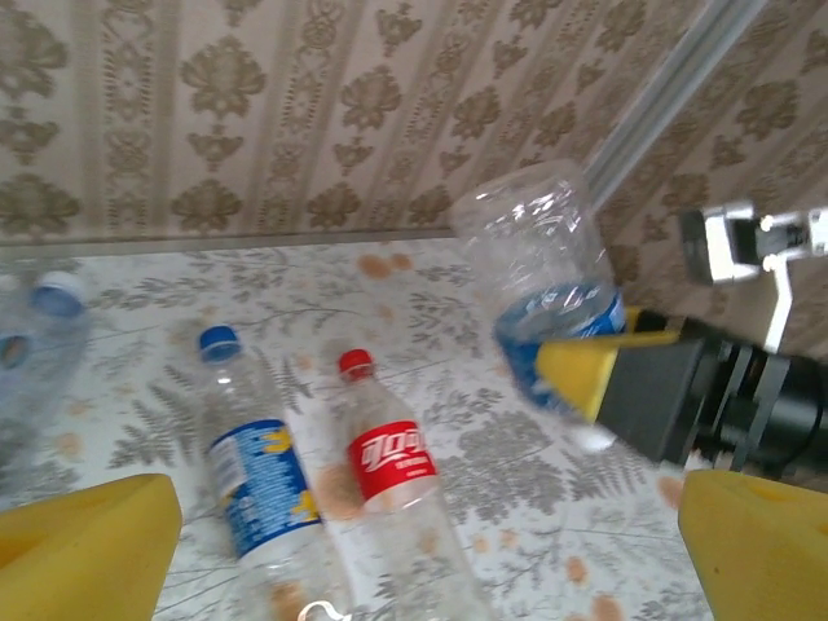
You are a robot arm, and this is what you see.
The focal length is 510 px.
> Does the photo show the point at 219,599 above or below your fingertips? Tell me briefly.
The point at 219,599 appears below the fingertips in the photo.
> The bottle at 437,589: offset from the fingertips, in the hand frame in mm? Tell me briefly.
12 mm right, 278 mm down and 176 mm forward in the gripper frame.
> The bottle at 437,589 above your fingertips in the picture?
No.
